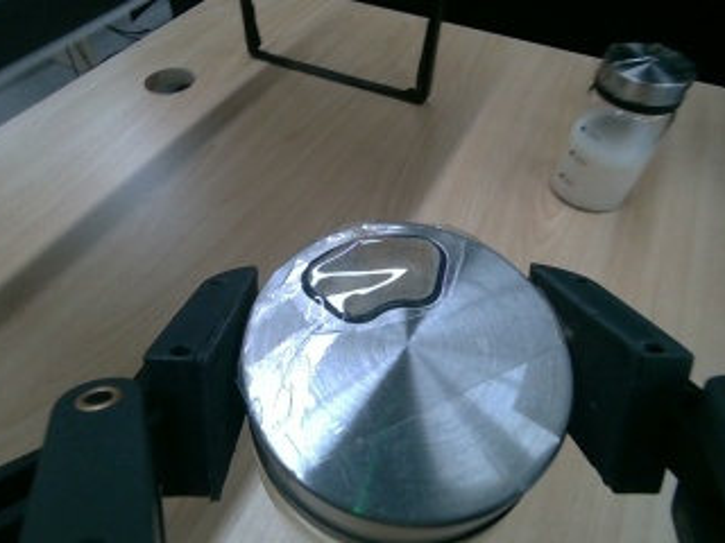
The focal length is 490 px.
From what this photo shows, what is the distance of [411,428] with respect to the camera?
7.4 centimetres

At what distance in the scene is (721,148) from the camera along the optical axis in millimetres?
533

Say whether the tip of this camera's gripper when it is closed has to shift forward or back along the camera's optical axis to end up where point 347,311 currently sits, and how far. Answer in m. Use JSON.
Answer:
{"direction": "back", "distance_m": 0.027}

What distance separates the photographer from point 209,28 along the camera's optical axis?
0.675m

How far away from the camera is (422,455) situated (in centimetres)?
7.2

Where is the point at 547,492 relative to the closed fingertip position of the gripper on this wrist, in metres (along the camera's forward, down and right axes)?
(0.194, 0.129, 0.109)

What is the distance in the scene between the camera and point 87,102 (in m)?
0.554

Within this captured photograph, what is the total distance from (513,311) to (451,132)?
0.484 m

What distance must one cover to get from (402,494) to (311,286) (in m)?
0.038

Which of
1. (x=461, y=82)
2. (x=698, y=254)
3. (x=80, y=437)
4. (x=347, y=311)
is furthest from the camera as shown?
(x=461, y=82)

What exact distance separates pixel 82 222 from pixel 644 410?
1.544ft

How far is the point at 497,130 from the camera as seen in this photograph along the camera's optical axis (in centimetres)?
54.3

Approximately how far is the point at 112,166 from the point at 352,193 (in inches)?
9.63

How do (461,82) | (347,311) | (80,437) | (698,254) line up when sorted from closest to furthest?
(80,437) < (347,311) < (698,254) < (461,82)

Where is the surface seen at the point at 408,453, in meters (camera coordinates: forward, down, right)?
(0.072, 0.027, 0.007)

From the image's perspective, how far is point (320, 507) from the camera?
0.230 feet

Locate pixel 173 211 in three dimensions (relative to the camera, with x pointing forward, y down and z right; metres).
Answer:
(0.448, -0.055, -0.175)

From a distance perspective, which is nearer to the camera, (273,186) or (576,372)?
(576,372)

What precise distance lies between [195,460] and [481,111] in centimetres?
55.7

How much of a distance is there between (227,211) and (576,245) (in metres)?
0.314

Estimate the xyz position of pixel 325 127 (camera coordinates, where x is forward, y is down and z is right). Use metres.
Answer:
(0.536, -0.157, -0.041)

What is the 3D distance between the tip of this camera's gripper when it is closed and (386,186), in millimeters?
377

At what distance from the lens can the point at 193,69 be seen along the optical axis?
1.990ft

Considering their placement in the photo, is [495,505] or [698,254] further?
[698,254]

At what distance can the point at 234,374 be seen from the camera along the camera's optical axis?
8.5 centimetres

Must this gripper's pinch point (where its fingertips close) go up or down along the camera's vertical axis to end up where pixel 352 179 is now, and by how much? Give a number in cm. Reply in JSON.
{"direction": "up", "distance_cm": 9.8}

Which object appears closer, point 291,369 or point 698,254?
point 291,369
